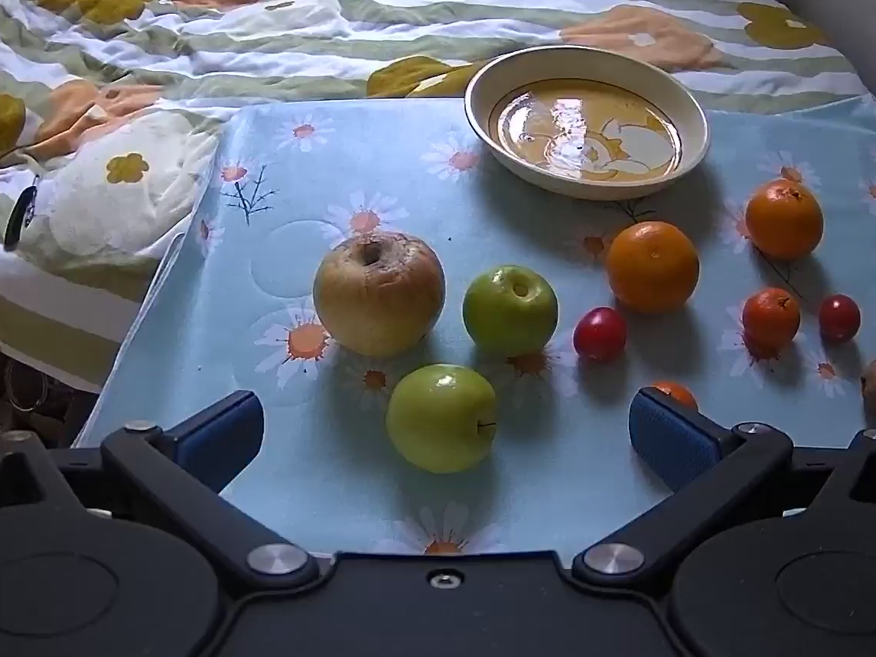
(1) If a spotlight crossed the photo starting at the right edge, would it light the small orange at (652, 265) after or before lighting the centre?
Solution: before
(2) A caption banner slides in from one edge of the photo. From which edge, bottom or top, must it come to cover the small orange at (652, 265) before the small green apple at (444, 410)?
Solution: top
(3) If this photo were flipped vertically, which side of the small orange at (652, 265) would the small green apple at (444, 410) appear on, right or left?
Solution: left
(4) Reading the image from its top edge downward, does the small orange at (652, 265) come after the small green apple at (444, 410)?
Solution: no
